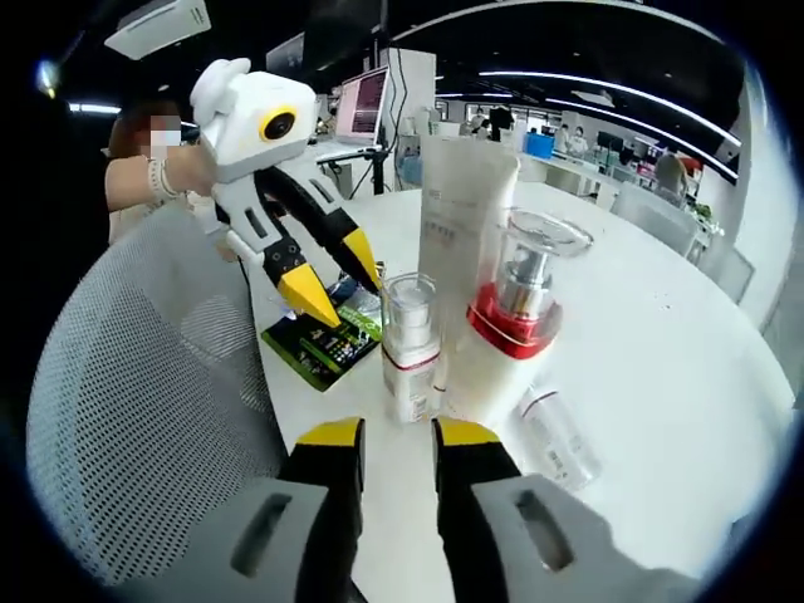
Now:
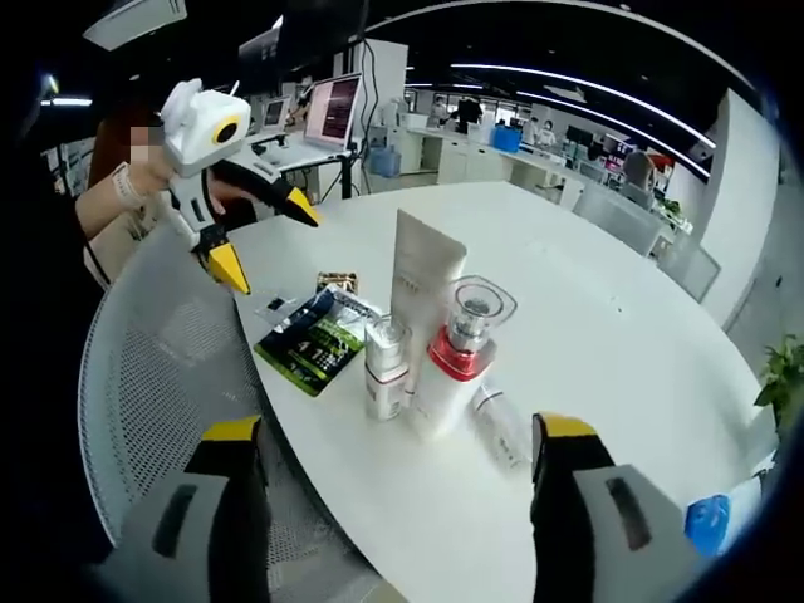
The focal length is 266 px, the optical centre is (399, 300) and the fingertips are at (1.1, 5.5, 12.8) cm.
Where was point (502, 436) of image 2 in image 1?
[554, 449]
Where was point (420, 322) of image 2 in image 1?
[455, 284]
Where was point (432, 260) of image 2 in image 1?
[473, 187]
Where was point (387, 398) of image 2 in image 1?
[410, 394]
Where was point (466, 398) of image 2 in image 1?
[517, 393]
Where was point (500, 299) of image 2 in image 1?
[570, 230]
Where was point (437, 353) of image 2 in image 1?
[483, 317]
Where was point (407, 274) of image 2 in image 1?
[439, 217]
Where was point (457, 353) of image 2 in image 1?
[512, 315]
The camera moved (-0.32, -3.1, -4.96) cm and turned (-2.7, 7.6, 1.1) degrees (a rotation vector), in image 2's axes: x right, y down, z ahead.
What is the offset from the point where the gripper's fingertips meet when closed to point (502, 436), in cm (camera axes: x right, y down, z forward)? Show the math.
In image 1: (554, 449)
Lens distortion: too large to triangulate
Depth by eye ≈ 21.4 cm
Right of the camera ≈ 9.8 cm
Down from the camera ≈ 12.9 cm
From the fingertips = (right, down, depth) - fingertips = (9.8, 12.9, 21.4) - (1.1, 5.5, 12.8) = (8.7, 7.4, 8.6) cm
Between the fingers? no
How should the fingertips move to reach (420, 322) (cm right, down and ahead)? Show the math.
In image 1: (455, 284)
Lens distortion: small
With the camera's turn undone = (455, 284) rotated by (2.7, -7.6, -1.1) degrees = (419, 271)
Parallax in y = 271 - 322 = -51 px
Pixels from centre = 271 - 300 = -29 px
Depth = (focal length * move down - pixels from centre * move ahead) / parallax = (266 * (-3.1) - (-29) * (-4.96)) / (-51) = (-824.6 - 143.84) / (-51) = -968.44 / (-51) = 19.0 cm
Right of the camera = (x - centre x) * depth / focal length = (420 - 399) * 19.0 / 266 = 1.5 cm
Down from the camera = (y - centre y) * depth / focal length = (322 - 300) * 19.0 / 266 = 1.6 cm
From the fingertips = (right, down, depth) - fingertips = (1.5, 1.6, 19.0) - (1.1, 5.5, 12.8) = (0.4, -3.9, 6.2) cm
Between the fingers? no
